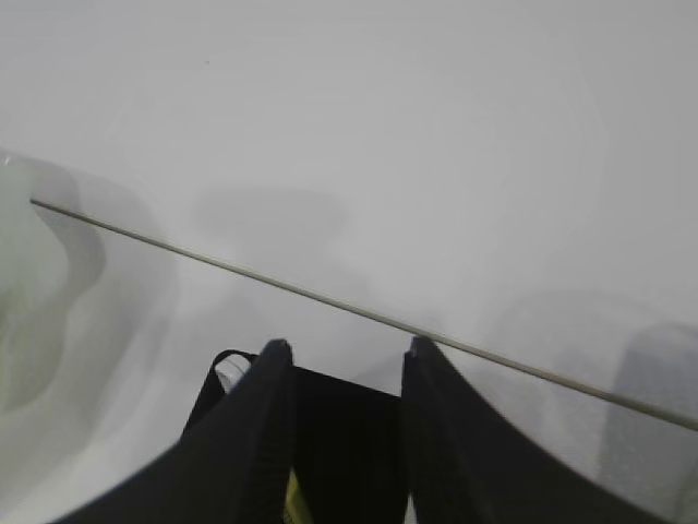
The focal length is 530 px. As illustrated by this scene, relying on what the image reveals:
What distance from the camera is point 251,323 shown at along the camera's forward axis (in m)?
0.298

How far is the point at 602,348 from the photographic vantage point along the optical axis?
297 millimetres

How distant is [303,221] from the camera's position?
337 mm

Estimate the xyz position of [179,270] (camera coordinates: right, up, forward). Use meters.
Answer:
(-0.101, -0.017, 0.315)

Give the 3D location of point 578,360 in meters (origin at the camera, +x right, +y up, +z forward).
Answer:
(0.123, -0.065, 0.293)

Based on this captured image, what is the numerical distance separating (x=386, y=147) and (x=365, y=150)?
15 mm

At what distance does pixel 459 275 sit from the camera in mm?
319

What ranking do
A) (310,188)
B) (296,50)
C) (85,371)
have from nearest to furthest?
(85,371) < (310,188) < (296,50)

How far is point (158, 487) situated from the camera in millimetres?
66

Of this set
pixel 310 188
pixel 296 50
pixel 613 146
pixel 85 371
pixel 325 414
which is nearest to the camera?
pixel 325 414

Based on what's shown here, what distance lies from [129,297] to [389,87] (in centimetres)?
23.5

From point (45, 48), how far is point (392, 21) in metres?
0.272

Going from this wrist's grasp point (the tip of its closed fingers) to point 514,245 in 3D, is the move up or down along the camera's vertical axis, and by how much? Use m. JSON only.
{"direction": "up", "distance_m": 0.023}

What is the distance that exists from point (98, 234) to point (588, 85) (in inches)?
14.23

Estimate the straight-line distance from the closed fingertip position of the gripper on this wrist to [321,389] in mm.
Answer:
66

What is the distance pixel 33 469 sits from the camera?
25.4cm

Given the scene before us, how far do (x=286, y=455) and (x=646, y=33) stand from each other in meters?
0.478

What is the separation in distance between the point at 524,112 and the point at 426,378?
33.8 cm

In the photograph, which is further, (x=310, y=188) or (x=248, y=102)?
(x=248, y=102)

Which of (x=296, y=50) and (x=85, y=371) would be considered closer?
(x=85, y=371)

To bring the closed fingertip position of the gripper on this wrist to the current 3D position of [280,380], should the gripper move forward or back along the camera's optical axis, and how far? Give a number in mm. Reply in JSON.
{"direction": "back", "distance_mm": 25}

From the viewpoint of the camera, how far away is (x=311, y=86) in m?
0.401

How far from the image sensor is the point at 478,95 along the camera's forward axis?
40.1 cm

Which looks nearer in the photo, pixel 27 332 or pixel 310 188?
pixel 27 332

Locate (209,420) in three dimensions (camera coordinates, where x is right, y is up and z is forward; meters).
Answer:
(-0.022, -0.028, 0.083)

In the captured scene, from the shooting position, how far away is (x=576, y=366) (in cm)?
29.2

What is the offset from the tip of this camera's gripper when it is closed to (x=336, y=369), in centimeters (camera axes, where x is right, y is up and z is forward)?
(-0.7, -4.3, 16.4)
